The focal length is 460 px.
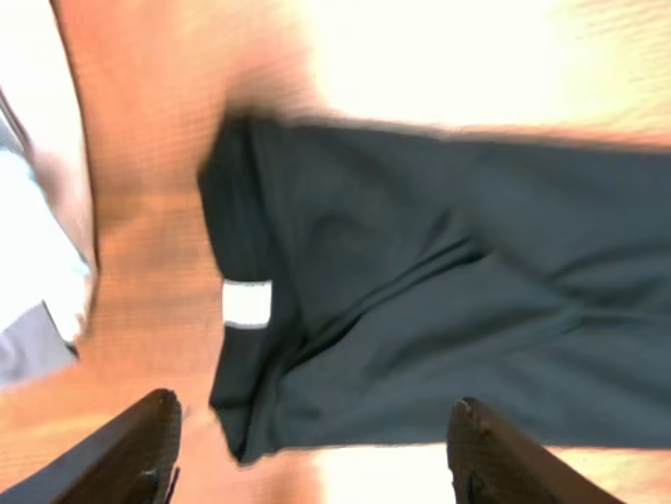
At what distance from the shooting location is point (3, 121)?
9.08 inches

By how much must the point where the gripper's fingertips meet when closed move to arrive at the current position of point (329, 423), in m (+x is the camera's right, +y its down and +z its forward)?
(0.000, 0.094, 0.244)

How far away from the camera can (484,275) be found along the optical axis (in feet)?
1.031

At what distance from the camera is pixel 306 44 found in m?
0.267

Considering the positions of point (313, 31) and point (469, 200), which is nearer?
point (313, 31)

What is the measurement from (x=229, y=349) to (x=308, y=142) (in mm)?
154

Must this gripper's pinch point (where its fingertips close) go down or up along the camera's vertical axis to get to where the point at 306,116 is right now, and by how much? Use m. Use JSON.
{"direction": "up", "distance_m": 0.117}

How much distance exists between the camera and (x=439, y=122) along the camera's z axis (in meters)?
0.284

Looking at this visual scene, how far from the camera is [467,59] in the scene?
0.274m

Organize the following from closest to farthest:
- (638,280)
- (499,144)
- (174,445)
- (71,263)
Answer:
(174,445), (71,263), (499,144), (638,280)

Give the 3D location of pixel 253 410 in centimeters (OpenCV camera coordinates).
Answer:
(-5.9, 11.5, 32.6)

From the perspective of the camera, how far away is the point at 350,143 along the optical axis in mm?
285

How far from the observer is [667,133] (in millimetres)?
293

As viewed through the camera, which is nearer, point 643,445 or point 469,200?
point 469,200

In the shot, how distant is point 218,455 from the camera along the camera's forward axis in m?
0.353

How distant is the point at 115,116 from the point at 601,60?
0.978 feet

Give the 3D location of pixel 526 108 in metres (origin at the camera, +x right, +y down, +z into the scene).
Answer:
(0.118, -0.089, 0.284)

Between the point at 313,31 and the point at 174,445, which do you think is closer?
the point at 174,445

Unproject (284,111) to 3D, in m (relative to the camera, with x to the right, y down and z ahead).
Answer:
(-0.032, -0.086, 0.278)

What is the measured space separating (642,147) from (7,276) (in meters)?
0.362

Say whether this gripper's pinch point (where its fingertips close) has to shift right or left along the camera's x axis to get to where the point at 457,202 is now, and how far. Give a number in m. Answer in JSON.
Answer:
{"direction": "right", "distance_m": 0.084}

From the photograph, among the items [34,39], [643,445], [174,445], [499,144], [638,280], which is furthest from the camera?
[643,445]

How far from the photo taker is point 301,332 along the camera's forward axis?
0.320 metres

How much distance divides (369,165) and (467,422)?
8.60 inches

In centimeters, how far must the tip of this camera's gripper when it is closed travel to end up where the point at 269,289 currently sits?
21.3

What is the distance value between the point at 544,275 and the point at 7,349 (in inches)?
13.75

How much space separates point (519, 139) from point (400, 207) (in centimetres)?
8.5
